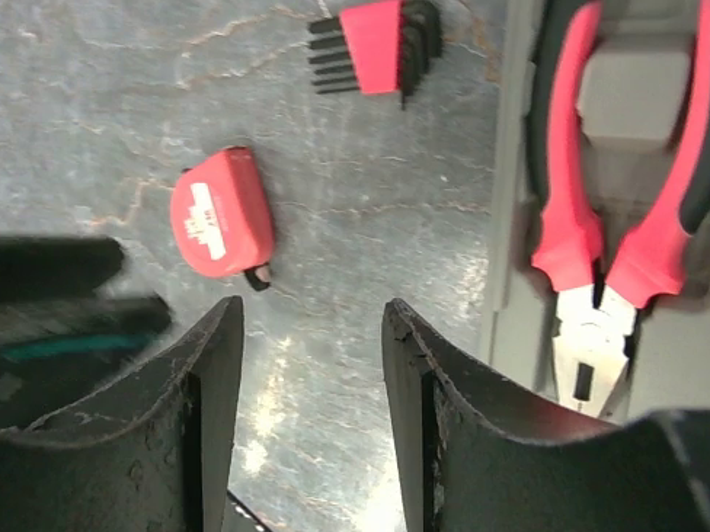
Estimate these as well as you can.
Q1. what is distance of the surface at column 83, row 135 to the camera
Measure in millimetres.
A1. 373 mm.

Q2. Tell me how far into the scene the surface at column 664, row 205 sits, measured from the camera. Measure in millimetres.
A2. 169 mm.

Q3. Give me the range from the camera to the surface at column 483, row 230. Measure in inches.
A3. 9.0 in.

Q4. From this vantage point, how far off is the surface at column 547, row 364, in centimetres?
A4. 20.9 cm.

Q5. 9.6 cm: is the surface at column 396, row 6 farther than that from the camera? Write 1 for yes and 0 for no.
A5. 1

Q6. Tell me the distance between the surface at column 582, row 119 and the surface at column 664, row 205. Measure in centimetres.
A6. 3.5 cm.

